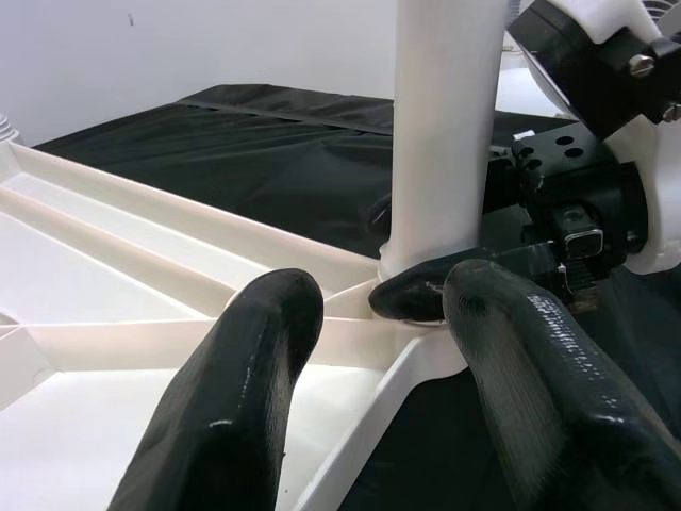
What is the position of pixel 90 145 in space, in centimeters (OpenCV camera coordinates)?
(-25.4, -10.9, 42.9)

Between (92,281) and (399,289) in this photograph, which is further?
(92,281)

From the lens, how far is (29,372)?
0.18 metres

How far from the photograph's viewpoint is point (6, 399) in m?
0.17

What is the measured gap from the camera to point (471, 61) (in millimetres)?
127

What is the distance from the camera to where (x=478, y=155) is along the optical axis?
147 millimetres

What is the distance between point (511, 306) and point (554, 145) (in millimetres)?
111

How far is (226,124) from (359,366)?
35.8 centimetres

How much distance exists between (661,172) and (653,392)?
0.09 m

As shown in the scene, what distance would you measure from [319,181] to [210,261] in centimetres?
11.9

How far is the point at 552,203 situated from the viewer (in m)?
0.15

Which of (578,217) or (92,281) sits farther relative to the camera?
(92,281)

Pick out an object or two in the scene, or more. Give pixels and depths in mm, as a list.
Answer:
- leg (441, 128): 138 mm

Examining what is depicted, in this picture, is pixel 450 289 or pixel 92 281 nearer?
pixel 450 289

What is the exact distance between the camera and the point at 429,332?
168 millimetres

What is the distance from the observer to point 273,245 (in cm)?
22.3

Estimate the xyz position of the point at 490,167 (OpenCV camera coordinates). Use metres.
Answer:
(0.057, -0.034, 0.172)

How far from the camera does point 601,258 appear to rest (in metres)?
0.15
